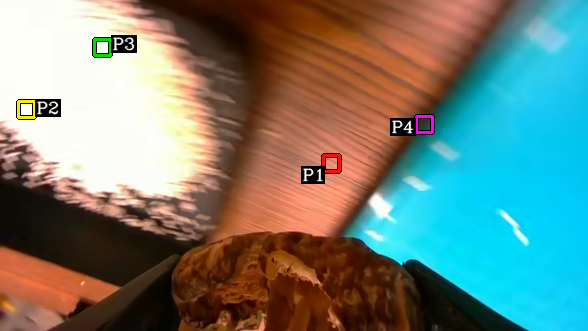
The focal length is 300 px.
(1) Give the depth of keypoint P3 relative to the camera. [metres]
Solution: 0.147 m
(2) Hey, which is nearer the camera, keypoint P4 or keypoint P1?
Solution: keypoint P4
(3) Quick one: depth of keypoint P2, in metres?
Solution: 0.181 m
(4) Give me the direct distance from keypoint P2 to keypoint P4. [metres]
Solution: 0.228 m
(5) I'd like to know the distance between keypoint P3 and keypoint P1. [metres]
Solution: 0.130 m
